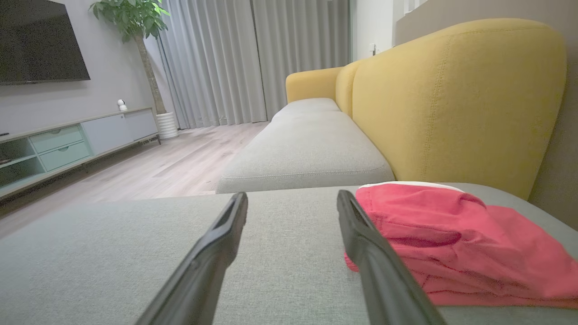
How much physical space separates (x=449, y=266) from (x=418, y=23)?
4.889ft

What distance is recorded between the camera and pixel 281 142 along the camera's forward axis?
2.872ft

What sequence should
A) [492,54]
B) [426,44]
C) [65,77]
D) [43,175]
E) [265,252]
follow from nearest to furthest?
[265,252], [492,54], [426,44], [43,175], [65,77]

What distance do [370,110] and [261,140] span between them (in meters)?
0.521

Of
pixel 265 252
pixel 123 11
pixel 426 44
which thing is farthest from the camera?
pixel 123 11

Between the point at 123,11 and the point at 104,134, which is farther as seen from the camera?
the point at 123,11

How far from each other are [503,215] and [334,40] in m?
3.767

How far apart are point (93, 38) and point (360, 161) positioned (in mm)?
3432

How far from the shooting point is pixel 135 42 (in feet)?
9.727

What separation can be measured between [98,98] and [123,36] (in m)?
0.963

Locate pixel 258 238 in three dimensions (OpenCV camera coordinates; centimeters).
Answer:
(-4.4, 8.3, 32.1)

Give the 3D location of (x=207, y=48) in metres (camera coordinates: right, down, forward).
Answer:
(-1.309, -2.120, 3.524)

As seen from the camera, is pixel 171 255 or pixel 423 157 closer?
pixel 171 255

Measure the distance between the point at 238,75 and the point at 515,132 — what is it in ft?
12.547

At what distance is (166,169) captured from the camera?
1.963 meters

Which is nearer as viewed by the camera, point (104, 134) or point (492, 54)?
point (492, 54)

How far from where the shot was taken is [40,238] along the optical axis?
40.8 cm

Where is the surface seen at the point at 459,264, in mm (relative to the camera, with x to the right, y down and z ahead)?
(146, 72, 185)

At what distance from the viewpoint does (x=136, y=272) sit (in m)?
0.286

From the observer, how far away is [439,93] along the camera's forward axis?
0.488 metres

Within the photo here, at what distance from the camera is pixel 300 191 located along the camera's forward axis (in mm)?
484

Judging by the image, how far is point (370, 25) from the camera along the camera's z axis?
83.90 inches

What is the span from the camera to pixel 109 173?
81.19 inches
